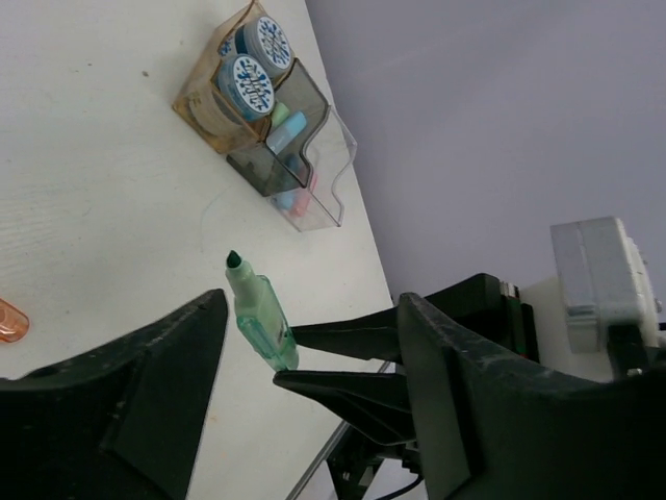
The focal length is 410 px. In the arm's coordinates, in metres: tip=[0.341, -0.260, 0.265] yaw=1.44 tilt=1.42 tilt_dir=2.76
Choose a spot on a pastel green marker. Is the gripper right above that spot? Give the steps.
Pastel green marker: at (262, 323)
Going straight down, the gripper lands at: (15, 354)
Error right in the image ≈ 0.016 m
Error up in the image ≈ -0.001 m
Image right, in the arm's axes = (cos(yaw), sin(yaw)) = (cos(1.44), sin(1.44)) = (0.130, 0.991)
Image up, in the arm's axes = (-sin(yaw), cos(yaw)) = (-0.991, 0.130)
Move = error right × image right + error up × image up = 0.016 × (0.130, 0.991) + (-0.001) × (-0.991, 0.130) = (0.003, 0.016) m
Goal = tip + move = (0.341, -0.260) + (0.003, 0.016) = (0.344, -0.244) m
Distance to move = √(0.003² + 0.016²) = 0.016 m
Lined up (within 0.02 m)? 0.016 < 0.02, so yes
